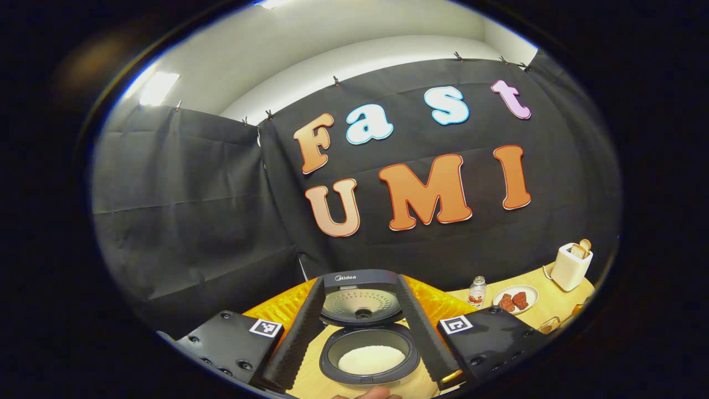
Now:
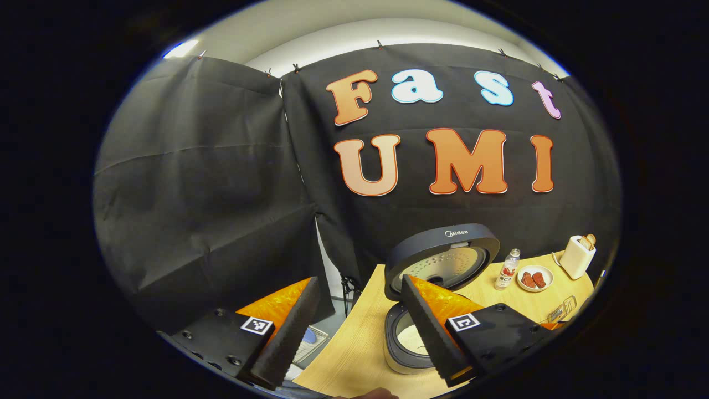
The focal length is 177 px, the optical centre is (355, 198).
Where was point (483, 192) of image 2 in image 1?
[445, 222]
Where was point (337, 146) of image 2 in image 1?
[307, 193]
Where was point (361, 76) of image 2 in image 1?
[320, 121]
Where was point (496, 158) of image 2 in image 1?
[454, 184]
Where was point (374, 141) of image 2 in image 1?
[335, 186]
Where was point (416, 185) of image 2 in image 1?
[379, 223]
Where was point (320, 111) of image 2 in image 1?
[291, 159]
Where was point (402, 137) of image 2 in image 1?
[358, 180]
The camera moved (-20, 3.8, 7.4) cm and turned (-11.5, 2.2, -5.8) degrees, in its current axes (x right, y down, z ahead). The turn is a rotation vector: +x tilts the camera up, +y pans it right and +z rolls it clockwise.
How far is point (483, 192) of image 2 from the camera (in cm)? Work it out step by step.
Same point in image 1: (445, 222)
Lens distortion: too large to triangulate
Estimated depth ≈ 60.4 cm
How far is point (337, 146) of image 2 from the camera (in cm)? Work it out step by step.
Same point in image 1: (307, 193)
Lens distortion: too large to triangulate
Estimated depth ≈ 85.2 cm
